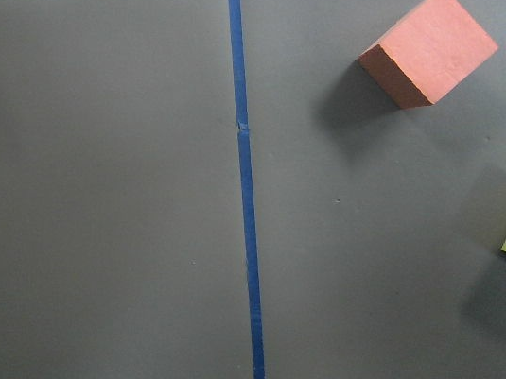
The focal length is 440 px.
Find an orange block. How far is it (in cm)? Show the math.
Location: (437, 43)
Opposite edges: (399, 20), (456, 84)
Apparent span = sqrt((456 - 399)^2 + (84 - 20)^2) = 86 px
True span ≈ 6.1 cm
Distance = focal length * true span / apparent span = 440 * 6.1 / 86 = 31.2 cm
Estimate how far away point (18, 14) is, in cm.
38.0
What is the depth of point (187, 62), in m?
0.377
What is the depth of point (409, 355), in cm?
37.9
